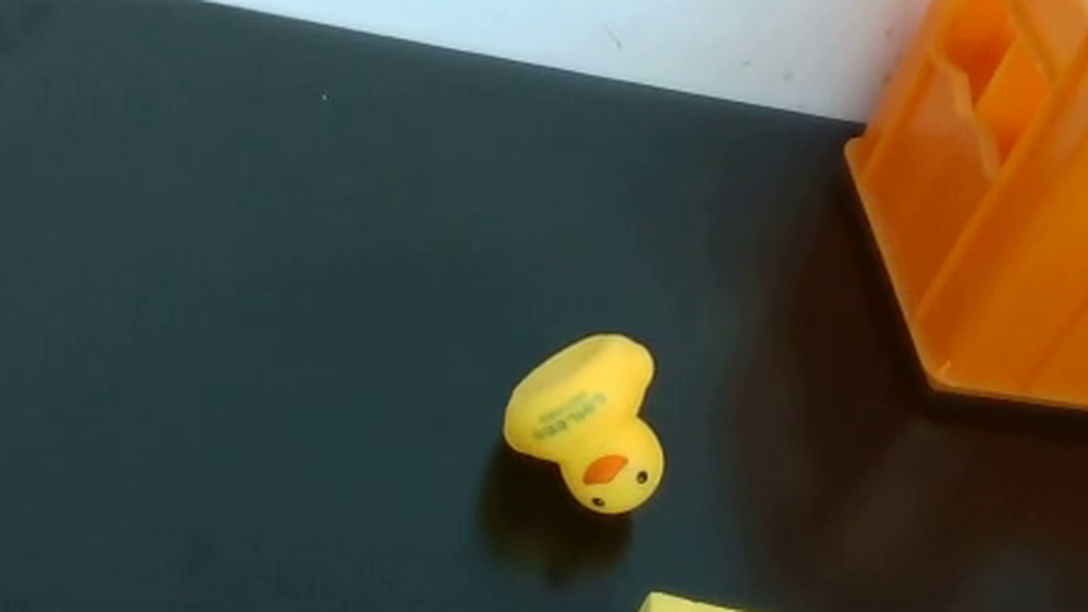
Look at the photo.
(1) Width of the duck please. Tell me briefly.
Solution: The duck has a width of 49 mm.
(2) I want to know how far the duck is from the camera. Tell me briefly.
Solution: The z-distance from the camera to the duck is 422 mm.
